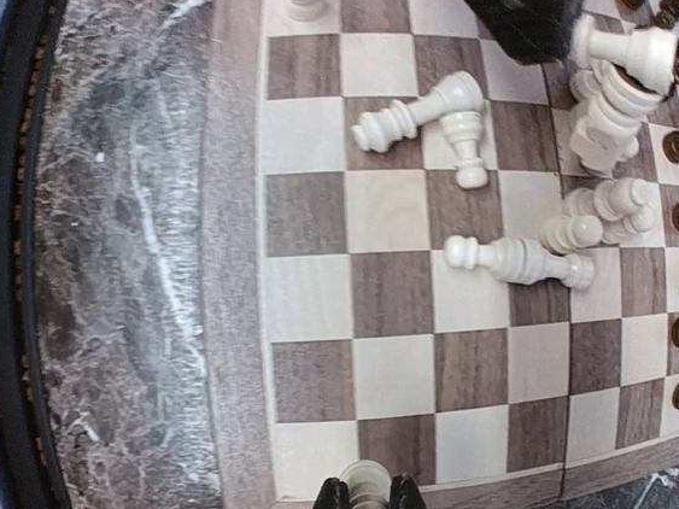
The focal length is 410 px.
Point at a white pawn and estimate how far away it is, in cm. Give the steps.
Position in the image: (520, 261)
Edges: (517, 282), (521, 239)
Size in the image = √((521 - 517)² + (282 - 239)²) = 43 px
Physical size ≈ 1.5 cm
Distance = focal length · physical size / size in the image = 410 · 1.5 / 43 = 14.3 cm
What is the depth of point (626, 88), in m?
0.078
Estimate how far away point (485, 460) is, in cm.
15.1
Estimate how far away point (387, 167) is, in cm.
14.9
